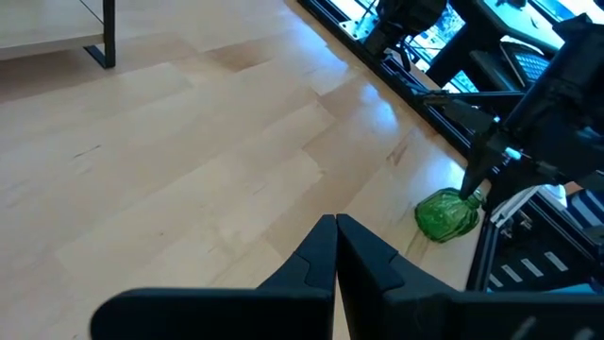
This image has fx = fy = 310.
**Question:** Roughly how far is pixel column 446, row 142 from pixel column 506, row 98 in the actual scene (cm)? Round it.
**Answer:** 12 cm

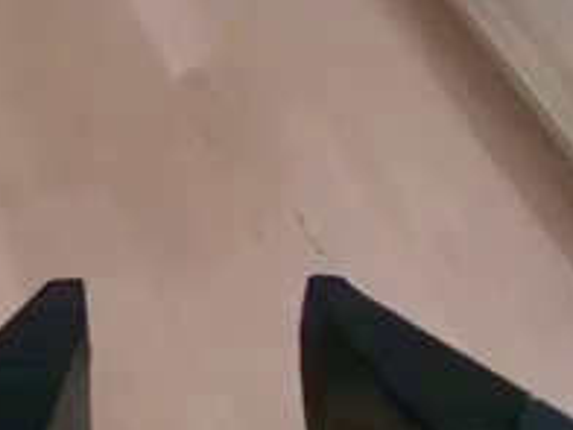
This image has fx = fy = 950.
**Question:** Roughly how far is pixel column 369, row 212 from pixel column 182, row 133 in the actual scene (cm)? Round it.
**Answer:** 9 cm

